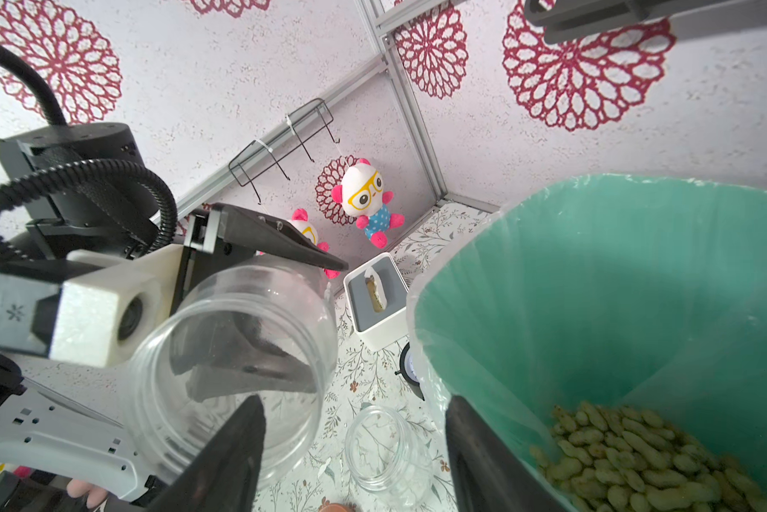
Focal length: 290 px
Relative to the jar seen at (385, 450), which way, right or left in the camera view, is the gripper's sideways misalignment?

Left

If the gripper swept sideways toward the jar, which of its sides, left or right, would the gripper reach last, as seen from the camera?

Right

